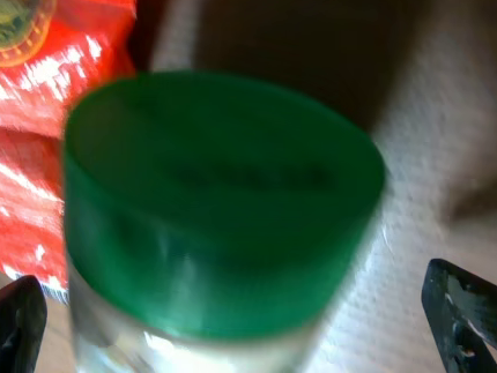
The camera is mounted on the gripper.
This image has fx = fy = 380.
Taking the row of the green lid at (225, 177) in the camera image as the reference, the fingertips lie below it.
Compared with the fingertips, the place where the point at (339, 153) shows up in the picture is higher.
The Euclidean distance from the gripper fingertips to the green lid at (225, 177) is 4 cm.
